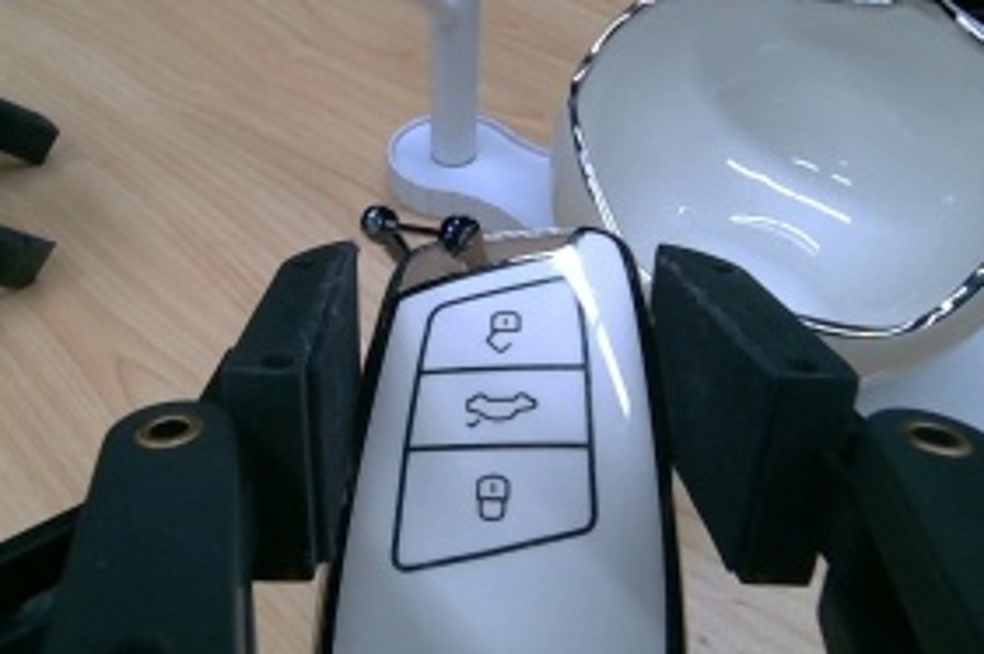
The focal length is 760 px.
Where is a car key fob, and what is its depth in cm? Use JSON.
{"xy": [502, 585], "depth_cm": 8.2}
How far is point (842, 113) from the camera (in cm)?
25.8
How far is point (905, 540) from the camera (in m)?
0.061
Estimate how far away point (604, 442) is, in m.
0.090
